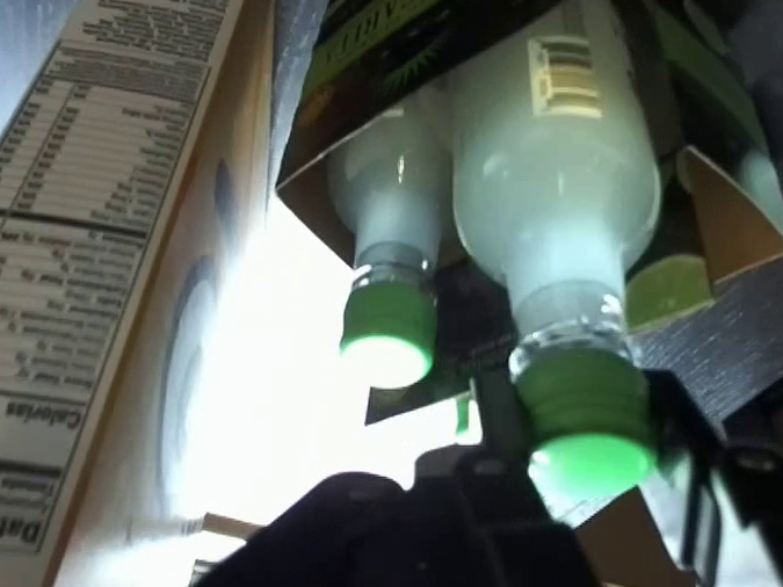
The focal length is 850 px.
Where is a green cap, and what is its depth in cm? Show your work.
Position in the image: (582, 388)
Edges: (577, 349), (595, 496)
Size in the image = √((595 - 577)² + (496 - 349)²) = 148 px
Real size ≈ 2.7 cm
Depth = focal length × real size / size in the image = 850 × 2.7 / 148 = 15.5 cm
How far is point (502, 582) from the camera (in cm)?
9.3
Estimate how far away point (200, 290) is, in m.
0.232
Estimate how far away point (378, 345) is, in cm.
21.2
